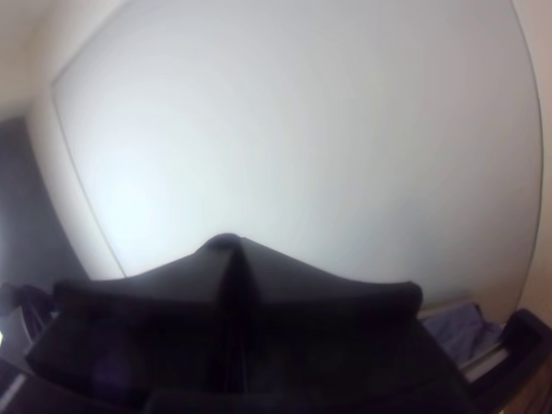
i need the depth for pixel x=238, y=139
Answer in inches.
28.1
What distance separates pixel x=349, y=277 from the camera (inches)?
31.4
What depth does the camera see pixel x=412, y=104 at (inches)?
21.4
